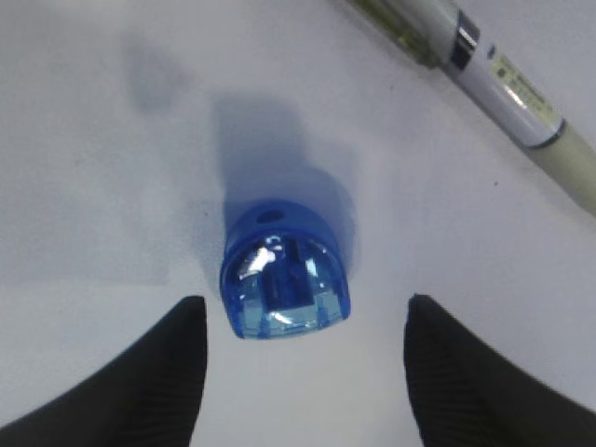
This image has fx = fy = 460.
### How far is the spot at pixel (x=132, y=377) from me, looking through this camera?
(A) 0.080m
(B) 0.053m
(A)

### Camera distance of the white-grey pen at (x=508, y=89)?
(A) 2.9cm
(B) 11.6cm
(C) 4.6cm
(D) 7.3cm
(B)

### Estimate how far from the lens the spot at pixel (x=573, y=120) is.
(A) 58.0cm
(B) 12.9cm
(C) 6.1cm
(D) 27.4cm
(B)

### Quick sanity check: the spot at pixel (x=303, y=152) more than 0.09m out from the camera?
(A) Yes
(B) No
(A)

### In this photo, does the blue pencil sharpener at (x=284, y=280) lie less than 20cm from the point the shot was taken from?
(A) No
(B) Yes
(B)

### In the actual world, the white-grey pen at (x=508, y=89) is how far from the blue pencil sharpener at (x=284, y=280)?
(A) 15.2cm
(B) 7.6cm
(B)

